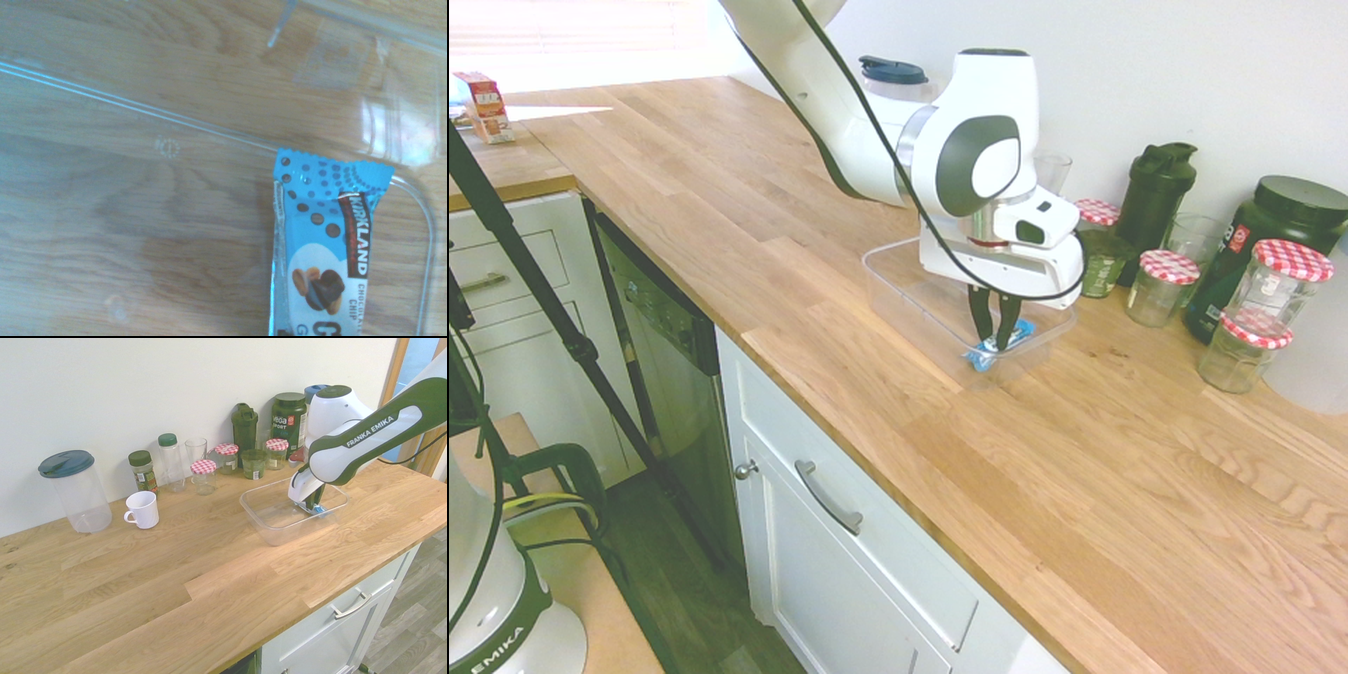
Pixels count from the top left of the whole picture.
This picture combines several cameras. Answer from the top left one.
<question>Is the spot at (3, 182) more than 10 inches from where the picture was taken?</question>
<answer>no</answer>
